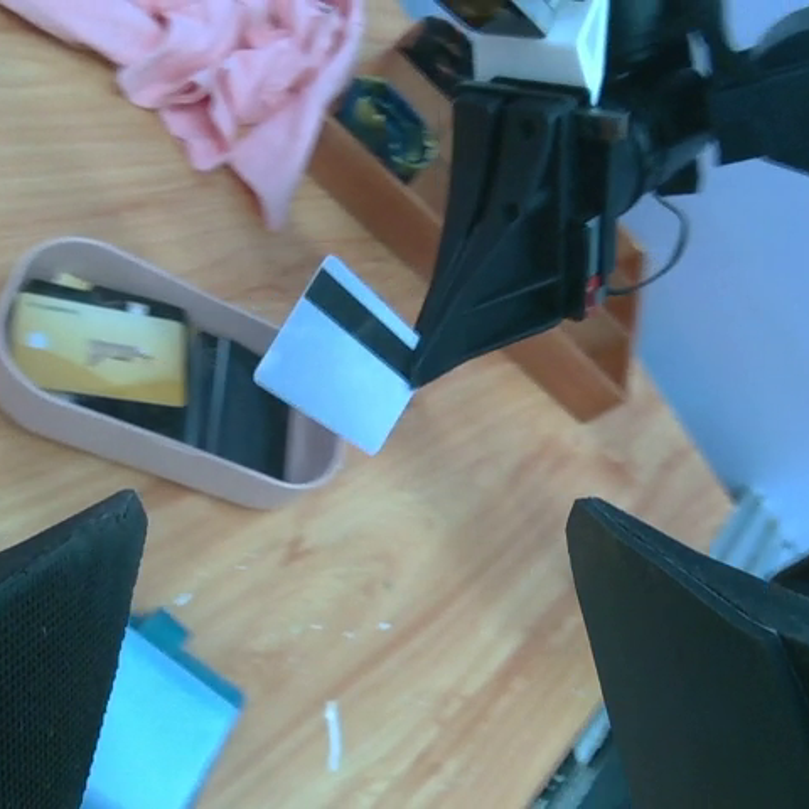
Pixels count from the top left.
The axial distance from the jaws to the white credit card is 4.5 inches.
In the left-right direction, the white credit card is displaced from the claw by 0.5 inches left.
